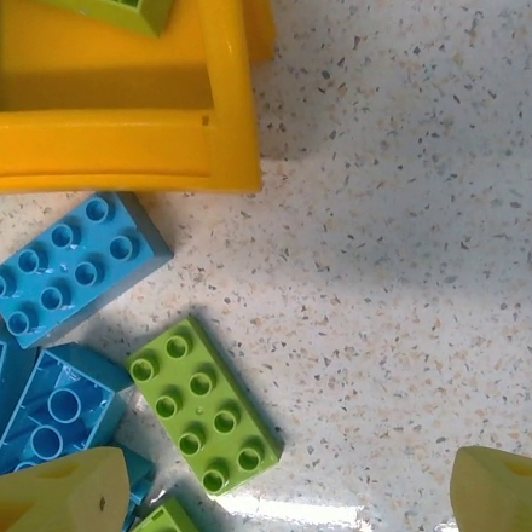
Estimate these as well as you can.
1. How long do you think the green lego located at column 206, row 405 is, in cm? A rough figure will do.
6 centimetres.
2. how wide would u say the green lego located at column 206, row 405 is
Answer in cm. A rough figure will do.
3 centimetres.
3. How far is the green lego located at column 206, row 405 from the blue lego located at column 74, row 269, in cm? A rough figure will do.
7 centimetres.
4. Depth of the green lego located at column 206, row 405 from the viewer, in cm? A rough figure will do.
18 centimetres.
